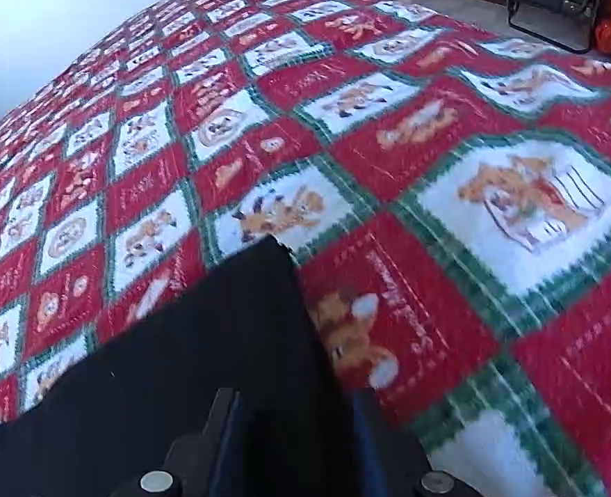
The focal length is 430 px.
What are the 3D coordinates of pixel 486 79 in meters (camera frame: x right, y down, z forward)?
(0.120, -0.115, 0.251)

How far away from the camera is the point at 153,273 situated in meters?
0.269

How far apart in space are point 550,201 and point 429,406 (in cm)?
8.7

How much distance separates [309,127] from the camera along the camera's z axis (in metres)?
0.304

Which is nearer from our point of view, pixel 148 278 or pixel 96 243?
pixel 148 278

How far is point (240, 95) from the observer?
0.410 m

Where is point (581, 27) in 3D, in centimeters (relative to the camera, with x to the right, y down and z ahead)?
(109.3, -90.4, 127.2)

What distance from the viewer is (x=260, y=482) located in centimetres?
11.2

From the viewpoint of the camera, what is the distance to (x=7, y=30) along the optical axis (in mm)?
1675

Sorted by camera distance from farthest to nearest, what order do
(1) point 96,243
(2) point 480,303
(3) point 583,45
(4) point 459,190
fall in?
1. (3) point 583,45
2. (1) point 96,243
3. (4) point 459,190
4. (2) point 480,303

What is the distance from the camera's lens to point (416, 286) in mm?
143

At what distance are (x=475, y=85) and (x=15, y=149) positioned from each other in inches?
34.71

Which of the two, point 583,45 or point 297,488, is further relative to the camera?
point 583,45

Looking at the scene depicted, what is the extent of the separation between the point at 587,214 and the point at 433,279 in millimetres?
62

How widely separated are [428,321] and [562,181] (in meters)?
0.079

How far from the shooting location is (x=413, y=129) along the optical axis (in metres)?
0.229

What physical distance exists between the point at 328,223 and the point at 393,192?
0.114 ft

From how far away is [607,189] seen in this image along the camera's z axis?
0.131 m

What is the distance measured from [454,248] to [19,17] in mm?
2529

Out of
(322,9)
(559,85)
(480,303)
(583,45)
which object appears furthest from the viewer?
(583,45)

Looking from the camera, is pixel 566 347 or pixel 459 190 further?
pixel 459 190

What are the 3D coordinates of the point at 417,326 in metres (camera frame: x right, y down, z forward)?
(0.036, 0.024, 0.131)

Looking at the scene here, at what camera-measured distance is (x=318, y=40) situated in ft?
1.567
